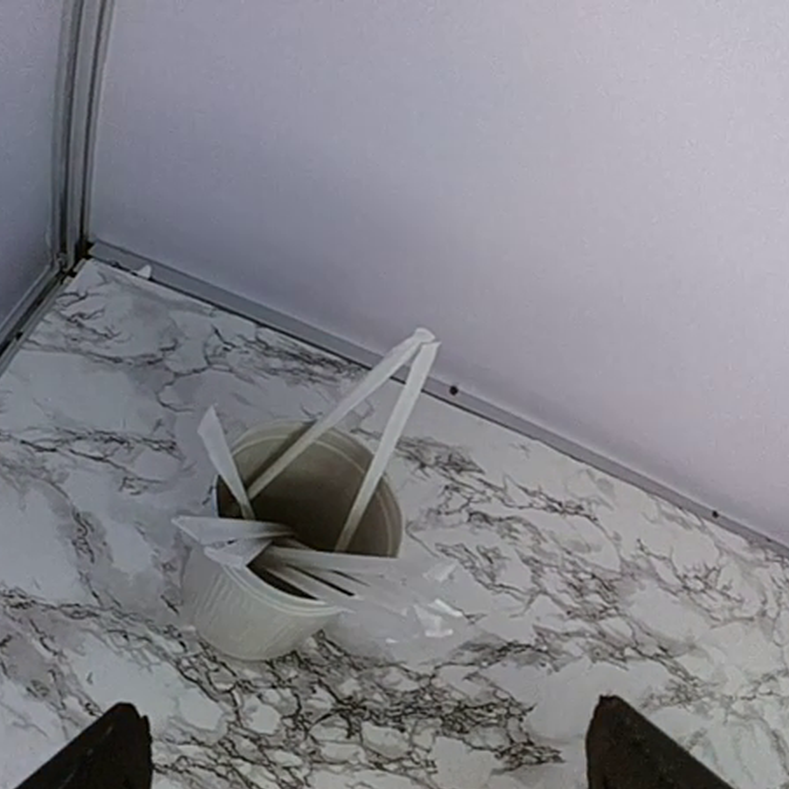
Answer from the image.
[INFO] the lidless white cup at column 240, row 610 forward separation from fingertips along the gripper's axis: 174 mm.
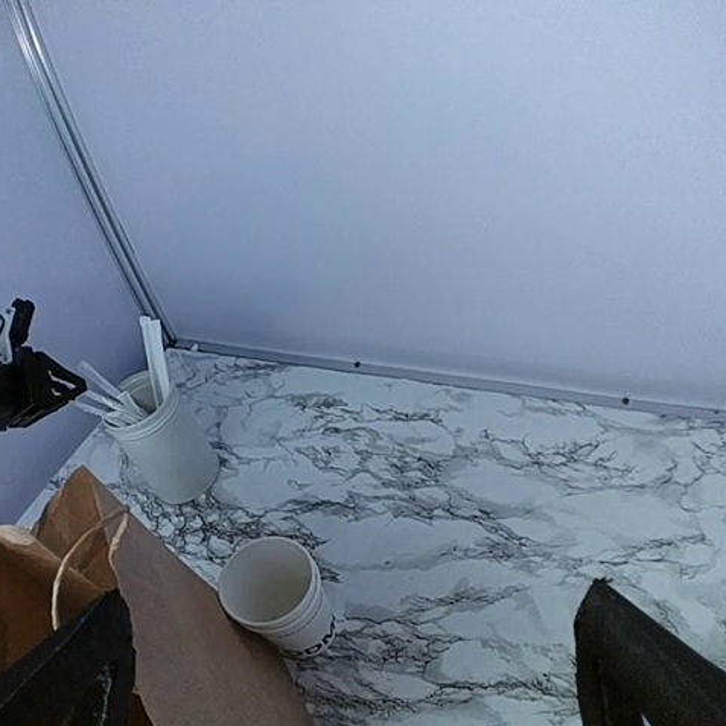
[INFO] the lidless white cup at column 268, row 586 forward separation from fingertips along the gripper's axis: 260 mm.
